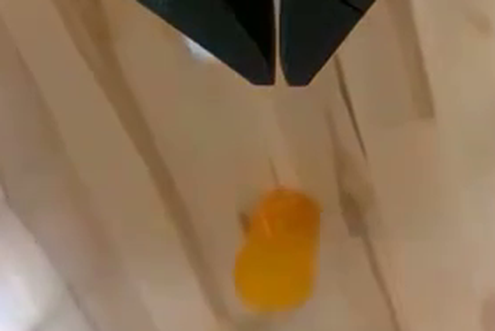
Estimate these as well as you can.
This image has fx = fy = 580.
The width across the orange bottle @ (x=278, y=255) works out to 1.6 inches.
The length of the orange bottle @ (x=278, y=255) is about 3.0 inches.
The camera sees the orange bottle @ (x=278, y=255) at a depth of 12.1 inches.
